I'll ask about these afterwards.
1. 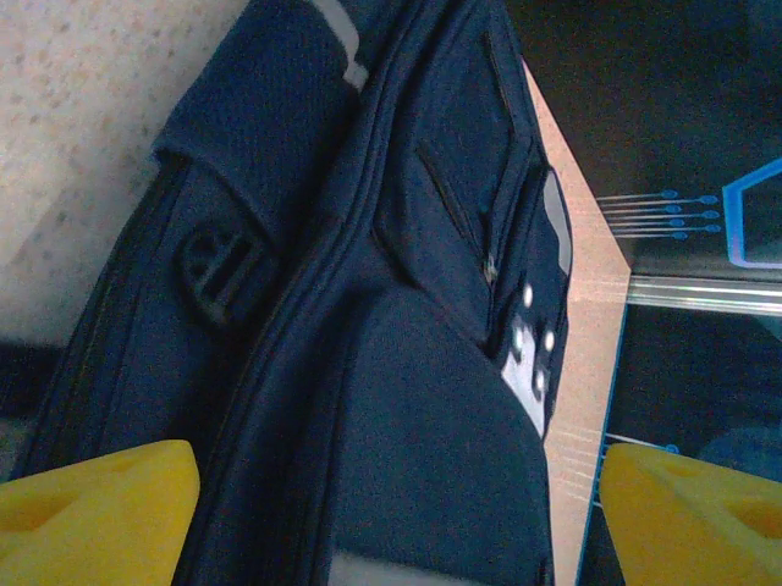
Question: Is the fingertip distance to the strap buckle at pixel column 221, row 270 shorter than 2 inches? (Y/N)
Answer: N

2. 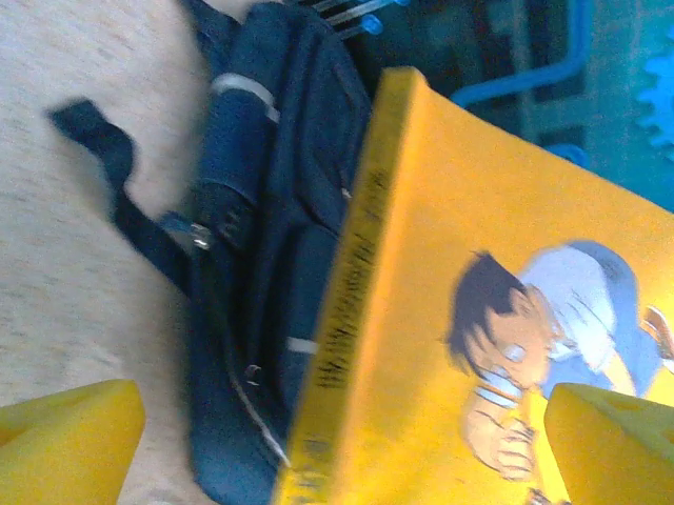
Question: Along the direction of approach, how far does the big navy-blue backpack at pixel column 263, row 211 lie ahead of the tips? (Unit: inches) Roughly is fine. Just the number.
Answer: 8

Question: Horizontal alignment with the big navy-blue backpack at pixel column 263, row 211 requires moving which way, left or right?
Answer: left

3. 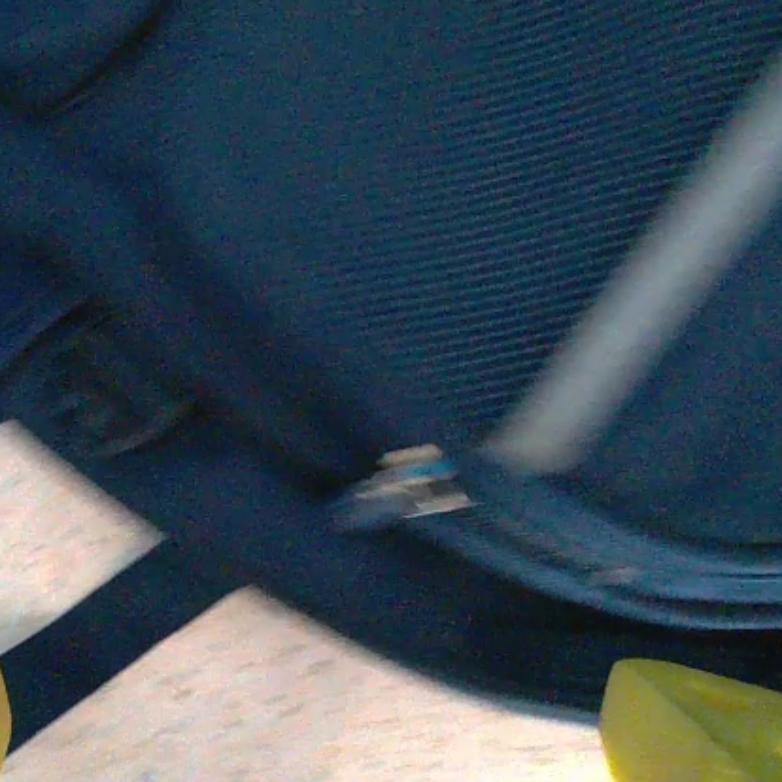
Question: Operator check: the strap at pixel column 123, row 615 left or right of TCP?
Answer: left

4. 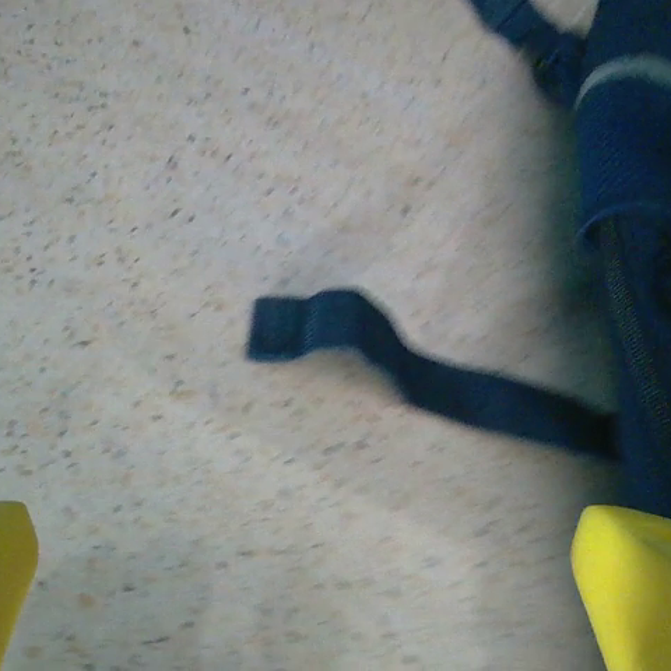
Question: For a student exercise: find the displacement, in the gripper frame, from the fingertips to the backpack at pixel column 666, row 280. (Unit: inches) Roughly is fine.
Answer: right 5, up 0 and forward 4

